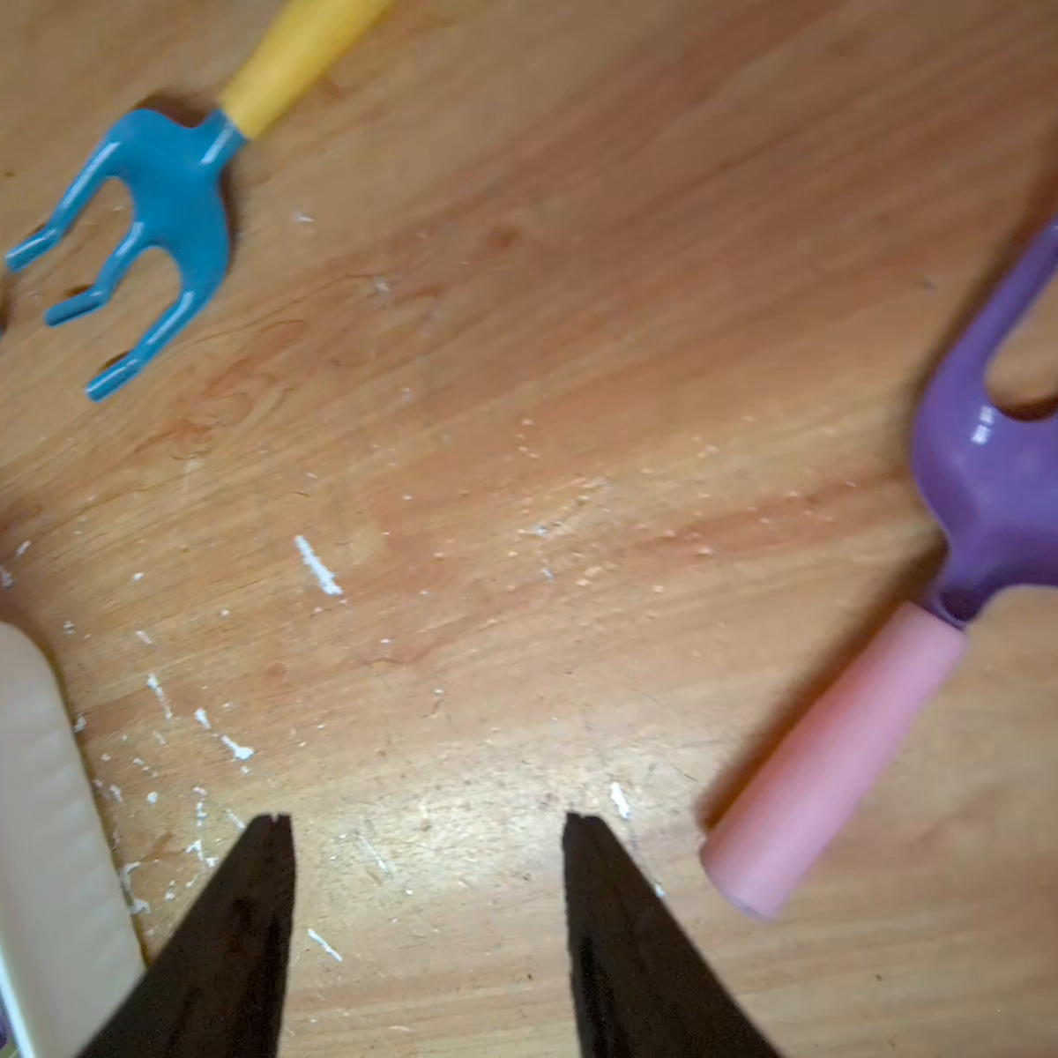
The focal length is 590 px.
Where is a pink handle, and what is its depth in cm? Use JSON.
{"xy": [820, 773], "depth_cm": 17.9}
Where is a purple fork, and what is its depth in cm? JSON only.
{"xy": [1043, 516], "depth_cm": 16.7}
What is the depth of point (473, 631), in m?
0.225
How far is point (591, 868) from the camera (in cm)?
8.5
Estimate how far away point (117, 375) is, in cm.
25.2
